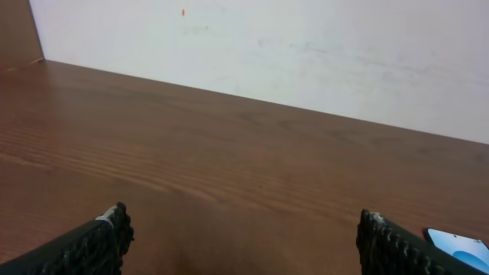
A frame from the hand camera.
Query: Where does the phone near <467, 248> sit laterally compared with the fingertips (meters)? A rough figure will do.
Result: right 0.28m
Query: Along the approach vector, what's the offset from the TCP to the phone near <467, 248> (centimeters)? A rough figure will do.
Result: ~15cm
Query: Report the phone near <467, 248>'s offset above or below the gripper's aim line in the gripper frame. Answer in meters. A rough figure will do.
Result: down 0.19m
